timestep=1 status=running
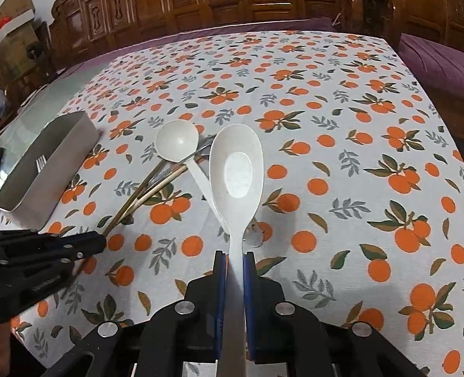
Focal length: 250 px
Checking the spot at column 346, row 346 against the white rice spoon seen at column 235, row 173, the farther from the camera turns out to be the white rice spoon seen at column 235, row 173.
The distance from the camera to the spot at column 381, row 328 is 0.140 meters.
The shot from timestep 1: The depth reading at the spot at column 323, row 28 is 0.862 meters.
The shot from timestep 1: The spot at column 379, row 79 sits 0.350 meters from the camera.
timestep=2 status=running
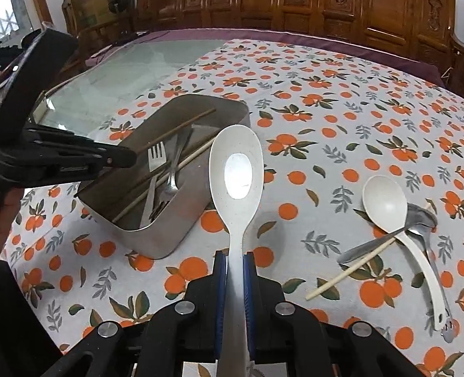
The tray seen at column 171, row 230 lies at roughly 0.219 meters from the camera.
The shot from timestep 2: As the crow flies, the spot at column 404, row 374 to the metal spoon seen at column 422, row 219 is 0.230 meters.
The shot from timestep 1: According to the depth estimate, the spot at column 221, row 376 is 0.081 meters from the camera.
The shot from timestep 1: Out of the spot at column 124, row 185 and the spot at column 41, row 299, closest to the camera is the spot at column 41, row 299.
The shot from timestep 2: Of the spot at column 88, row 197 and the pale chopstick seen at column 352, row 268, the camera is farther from the spot at column 88, row 197.
